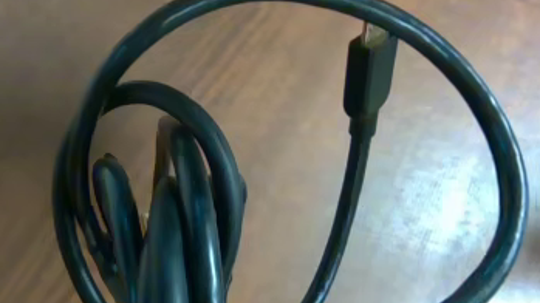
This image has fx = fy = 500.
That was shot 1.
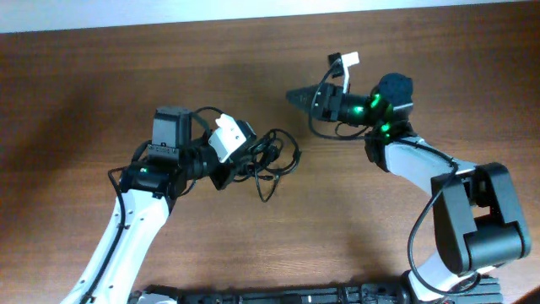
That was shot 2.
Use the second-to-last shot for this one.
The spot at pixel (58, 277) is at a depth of 26.0 cm.
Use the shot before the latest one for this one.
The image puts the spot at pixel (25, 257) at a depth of 26.0 cm.
